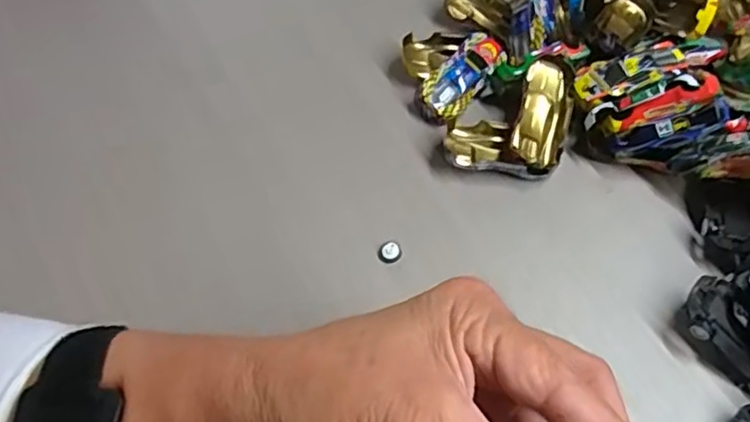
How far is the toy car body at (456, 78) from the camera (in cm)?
38.8
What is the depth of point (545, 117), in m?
0.364
